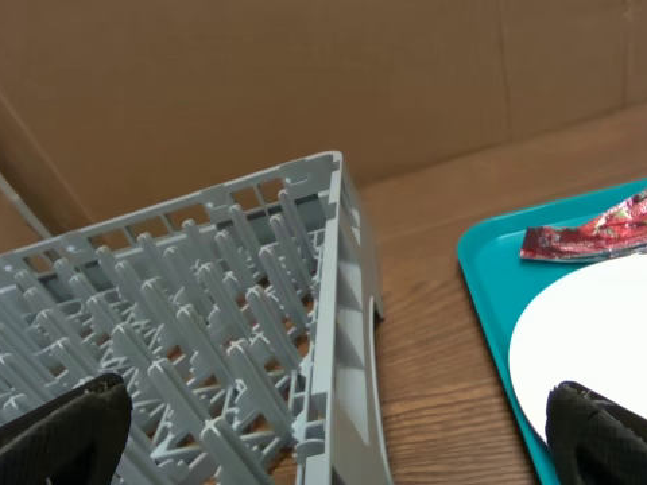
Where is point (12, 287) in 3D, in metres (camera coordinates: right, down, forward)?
(-0.423, 0.062, 0.609)

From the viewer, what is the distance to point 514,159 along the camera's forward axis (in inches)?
20.75

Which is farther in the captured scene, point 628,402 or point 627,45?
point 627,45

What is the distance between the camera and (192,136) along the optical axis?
618 millimetres

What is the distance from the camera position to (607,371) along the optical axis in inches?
9.80

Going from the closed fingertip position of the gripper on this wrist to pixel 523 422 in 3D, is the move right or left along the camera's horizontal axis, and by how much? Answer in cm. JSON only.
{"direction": "right", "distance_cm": 10.8}

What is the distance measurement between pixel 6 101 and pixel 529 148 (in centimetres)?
72.9

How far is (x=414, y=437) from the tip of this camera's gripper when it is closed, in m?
0.202

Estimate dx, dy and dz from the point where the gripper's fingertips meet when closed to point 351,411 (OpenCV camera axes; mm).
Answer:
(11, 51, 123)

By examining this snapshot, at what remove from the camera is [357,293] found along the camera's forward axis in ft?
1.021

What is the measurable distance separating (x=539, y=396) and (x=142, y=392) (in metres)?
0.301

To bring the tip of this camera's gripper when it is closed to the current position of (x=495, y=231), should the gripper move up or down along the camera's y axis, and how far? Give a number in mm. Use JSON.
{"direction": "up", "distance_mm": 45}

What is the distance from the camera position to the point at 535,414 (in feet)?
0.760

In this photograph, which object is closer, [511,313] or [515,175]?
[511,313]

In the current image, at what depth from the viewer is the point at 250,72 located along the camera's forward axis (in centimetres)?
55.8

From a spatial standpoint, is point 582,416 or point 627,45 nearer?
point 582,416

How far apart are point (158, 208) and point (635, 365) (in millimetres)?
456

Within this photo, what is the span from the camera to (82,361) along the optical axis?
0.366 metres

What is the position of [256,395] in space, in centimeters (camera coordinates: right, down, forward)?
(-4.0, 9.2, 26.5)

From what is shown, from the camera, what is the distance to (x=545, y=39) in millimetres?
513

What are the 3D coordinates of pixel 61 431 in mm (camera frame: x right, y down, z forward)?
(-44, 32, 74)

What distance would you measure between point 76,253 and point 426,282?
1.409 ft

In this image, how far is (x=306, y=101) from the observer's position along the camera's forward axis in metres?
0.570

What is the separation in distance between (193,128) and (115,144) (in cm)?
12.9

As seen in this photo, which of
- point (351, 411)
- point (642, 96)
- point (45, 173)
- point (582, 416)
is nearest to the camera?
point (582, 416)

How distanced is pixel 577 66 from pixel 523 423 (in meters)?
0.479

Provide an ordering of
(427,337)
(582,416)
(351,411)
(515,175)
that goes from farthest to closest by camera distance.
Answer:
1. (515,175)
2. (427,337)
3. (351,411)
4. (582,416)
